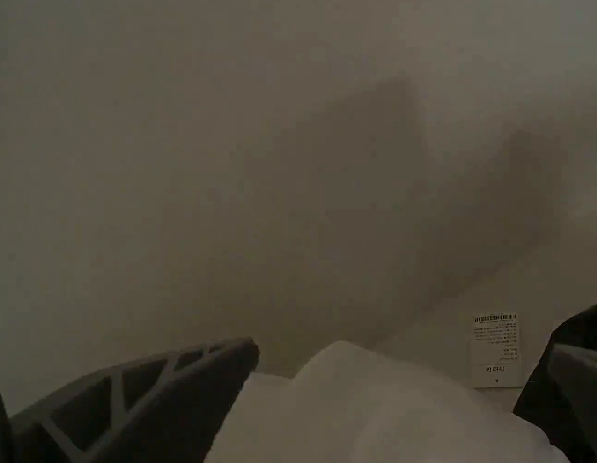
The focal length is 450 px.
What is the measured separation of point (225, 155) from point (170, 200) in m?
0.06

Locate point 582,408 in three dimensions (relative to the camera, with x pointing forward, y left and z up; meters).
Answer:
(0.083, -0.059, -0.038)

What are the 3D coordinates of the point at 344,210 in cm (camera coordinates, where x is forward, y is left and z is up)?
(43.2, -4.2, 2.0)

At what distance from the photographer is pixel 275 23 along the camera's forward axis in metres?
0.36

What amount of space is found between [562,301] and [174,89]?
43.0cm

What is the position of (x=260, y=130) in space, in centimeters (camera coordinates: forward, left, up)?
(38.5, 3.3, 8.5)

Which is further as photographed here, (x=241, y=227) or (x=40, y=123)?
(x=241, y=227)

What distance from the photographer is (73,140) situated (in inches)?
13.79

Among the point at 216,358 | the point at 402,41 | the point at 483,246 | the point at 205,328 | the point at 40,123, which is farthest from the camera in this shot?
the point at 483,246

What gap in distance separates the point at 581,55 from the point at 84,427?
1.845 feet

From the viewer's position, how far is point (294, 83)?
0.38 meters

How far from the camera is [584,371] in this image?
0.08 m

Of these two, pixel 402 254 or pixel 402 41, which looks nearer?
pixel 402 41

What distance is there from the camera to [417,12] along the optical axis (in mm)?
382

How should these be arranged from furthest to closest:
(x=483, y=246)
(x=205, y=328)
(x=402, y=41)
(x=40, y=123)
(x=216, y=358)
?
(x=483, y=246)
(x=205, y=328)
(x=402, y=41)
(x=40, y=123)
(x=216, y=358)

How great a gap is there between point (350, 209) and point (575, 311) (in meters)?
0.26

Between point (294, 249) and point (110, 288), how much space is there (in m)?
0.16

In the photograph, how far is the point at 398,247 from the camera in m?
0.46

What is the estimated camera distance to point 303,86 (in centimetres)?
38.2

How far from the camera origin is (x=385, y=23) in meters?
0.38

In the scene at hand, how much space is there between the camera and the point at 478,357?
428 millimetres

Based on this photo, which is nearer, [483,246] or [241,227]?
[241,227]

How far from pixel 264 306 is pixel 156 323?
0.315 ft
